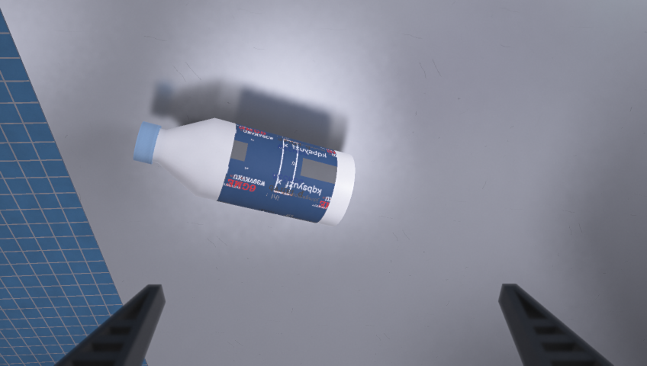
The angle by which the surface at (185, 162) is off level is 35 deg.
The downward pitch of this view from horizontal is 50 deg.
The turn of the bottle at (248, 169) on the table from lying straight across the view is 21 deg.
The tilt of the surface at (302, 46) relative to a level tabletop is 0 deg.
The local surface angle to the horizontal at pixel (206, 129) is 84 deg.
